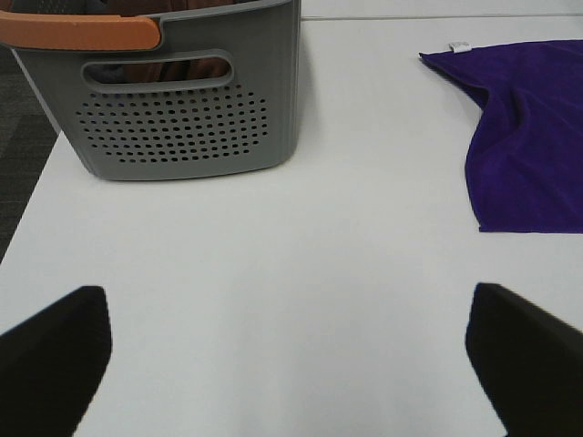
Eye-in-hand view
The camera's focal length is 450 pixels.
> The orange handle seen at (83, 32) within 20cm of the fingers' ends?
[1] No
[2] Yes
[1]
